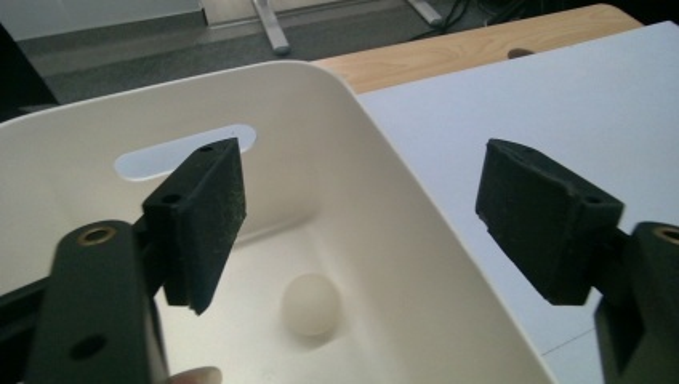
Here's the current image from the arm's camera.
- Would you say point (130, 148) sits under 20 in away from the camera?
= yes
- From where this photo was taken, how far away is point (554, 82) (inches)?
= 17.1
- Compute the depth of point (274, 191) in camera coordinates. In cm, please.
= 26.5
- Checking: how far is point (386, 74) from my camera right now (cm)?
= 45.7
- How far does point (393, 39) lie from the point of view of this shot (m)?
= 1.683
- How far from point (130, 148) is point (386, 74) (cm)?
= 34.4
